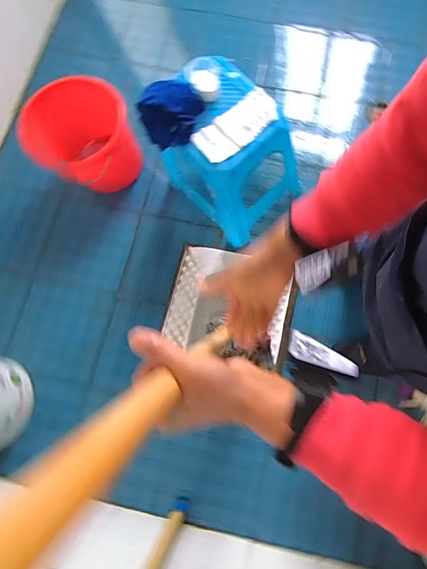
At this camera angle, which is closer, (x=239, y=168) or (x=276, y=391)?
(x=276, y=391)

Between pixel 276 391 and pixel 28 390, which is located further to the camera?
pixel 28 390

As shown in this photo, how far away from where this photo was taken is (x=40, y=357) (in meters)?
1.28

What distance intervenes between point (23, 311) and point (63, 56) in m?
0.99

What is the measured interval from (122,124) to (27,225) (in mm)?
537

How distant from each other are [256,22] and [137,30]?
486 mm

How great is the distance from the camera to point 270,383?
1.030 feet

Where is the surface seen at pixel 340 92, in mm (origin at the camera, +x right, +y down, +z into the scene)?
(492, -743, 1246)

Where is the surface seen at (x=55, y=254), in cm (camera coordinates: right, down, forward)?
(-53.5, -12.2, 137.6)

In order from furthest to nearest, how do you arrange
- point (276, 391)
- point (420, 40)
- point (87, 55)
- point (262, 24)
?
point (87, 55) → point (262, 24) → point (420, 40) → point (276, 391)

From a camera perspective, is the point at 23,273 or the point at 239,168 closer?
the point at 239,168

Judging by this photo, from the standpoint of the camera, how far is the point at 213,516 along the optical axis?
3.764 feet

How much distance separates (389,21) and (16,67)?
154.5 cm

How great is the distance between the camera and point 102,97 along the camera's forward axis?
44.68 inches

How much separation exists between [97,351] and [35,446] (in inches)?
12.82

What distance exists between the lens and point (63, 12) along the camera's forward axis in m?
1.48

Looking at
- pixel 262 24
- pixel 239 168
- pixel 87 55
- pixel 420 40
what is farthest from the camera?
pixel 87 55

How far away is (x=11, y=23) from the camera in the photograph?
149.3 centimetres

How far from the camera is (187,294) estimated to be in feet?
4.13

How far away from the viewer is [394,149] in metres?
0.29

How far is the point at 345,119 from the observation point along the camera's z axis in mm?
1297

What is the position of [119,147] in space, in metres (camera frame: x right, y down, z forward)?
(-0.295, -0.464, 1.212)
